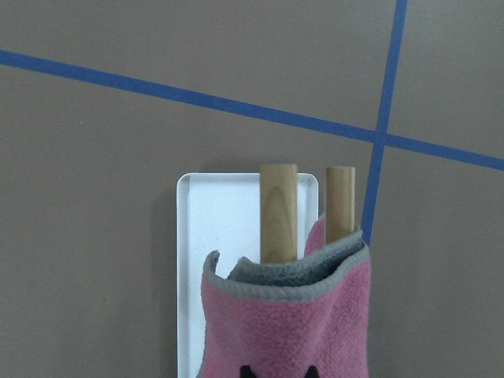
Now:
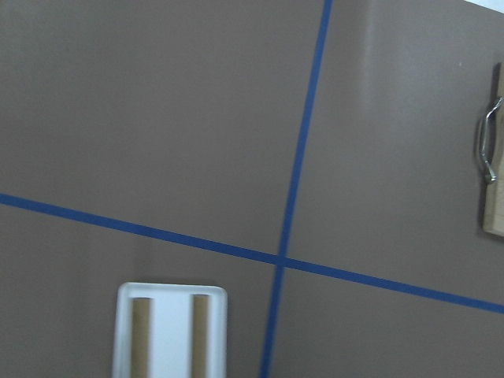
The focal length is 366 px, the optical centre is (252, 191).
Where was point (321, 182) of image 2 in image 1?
[426, 33]
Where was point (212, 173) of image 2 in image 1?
[287, 19]
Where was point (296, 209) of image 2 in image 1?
[396, 69]
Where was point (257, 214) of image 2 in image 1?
[349, 77]
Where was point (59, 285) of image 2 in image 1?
[96, 176]
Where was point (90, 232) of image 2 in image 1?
[129, 103]
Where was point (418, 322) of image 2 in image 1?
out of view
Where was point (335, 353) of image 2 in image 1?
[443, 247]
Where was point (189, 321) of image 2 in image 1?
hidden
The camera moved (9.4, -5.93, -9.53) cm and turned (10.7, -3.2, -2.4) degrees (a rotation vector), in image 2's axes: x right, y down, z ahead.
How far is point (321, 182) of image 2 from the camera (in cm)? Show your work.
Same point in image 1: (426, 33)
Lens distortion: small
Corrected for the turn = (426, 33) rotated by (-10.7, 3.2, 2.4) degrees = (446, 113)
Parallax in x = 446 - 321 = 125 px
Pixels from centre = 446 - 252 = 194 px
Depth = (focal length × move right - pixels from centre × move ahead) / parallax = (366 × 9.4 - 194 × (-9.53)) / 125 = (3440.4 - (-1848.82)) / 125 = 5289.22 / 125 = 42.3 cm
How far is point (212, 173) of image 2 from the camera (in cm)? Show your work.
Same point in image 1: (287, 19)
Lens distortion: small
Corrected for the turn = (287, 19) rotated by (-10.7, 3.2, 2.4) degrees = (310, 98)
Parallax in x = 310 - 212 = 98 px
Pixels from centre = 310 - 252 = 58 px
Depth = (focal length × move right - pixels from centre × move ahead) / parallax = (366 × 9.4 - 58 × (-9.53)) / 98 = (3440.4 - (-552.74)) / 98 = 3993.14 / 98 = 40.7 cm
